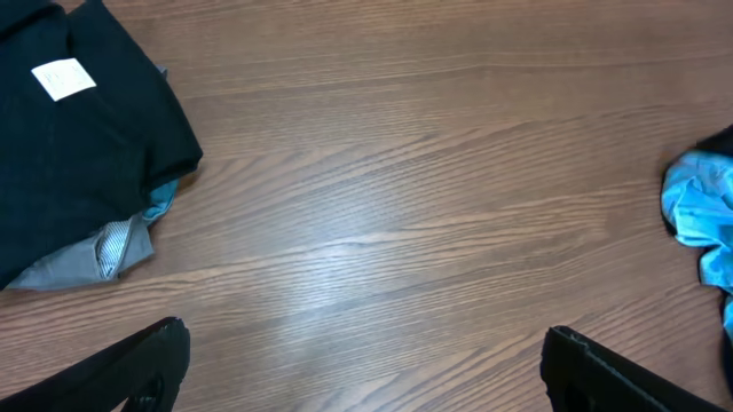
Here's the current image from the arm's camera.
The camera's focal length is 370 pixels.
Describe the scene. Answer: A brown surface with visible grain is mostly empty in the middle. Dark cloth with a small white label lies at the left over grey and blue fabric, and shiny blue fabric with black parts sits at the right edge. Two black gripper fingers reach in from the bottom corners.
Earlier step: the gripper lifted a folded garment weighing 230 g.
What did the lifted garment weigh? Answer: The lifted garment weighed 230 g.
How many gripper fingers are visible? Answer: Two
how much farther is the spot at (699, 212) compared to the dark garment at (80, 148) Answer: 262 mm
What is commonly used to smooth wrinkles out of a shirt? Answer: An iron
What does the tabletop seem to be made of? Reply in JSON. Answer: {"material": "wood"}
Depth to the point at (235, 72), please. Answer: 477 mm
